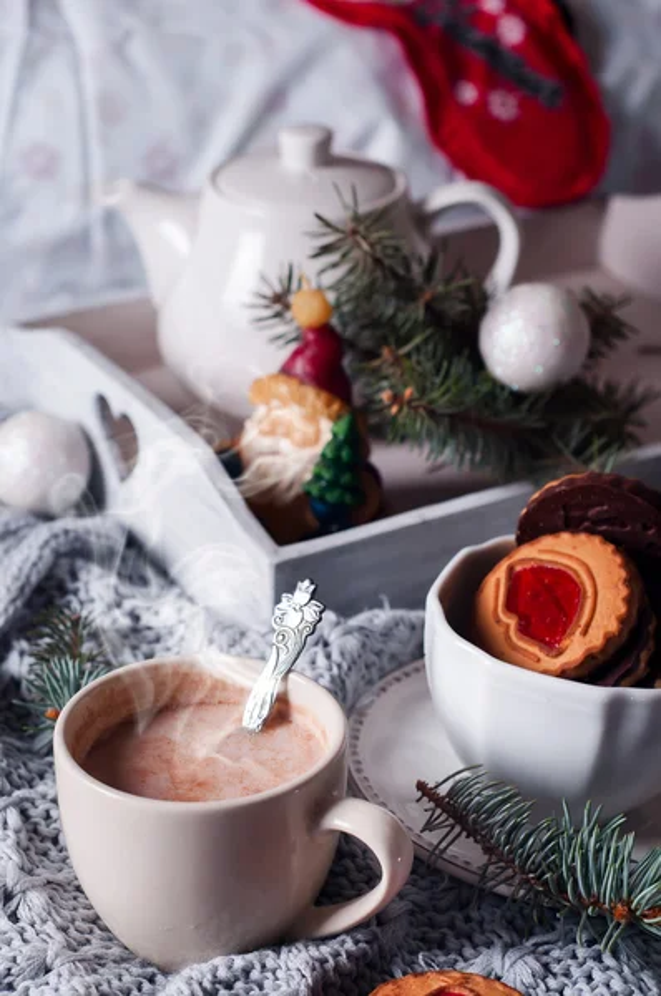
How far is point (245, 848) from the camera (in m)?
0.518
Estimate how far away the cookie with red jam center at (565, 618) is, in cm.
59.1
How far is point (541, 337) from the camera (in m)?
0.870
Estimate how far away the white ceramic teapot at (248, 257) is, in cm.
96.0
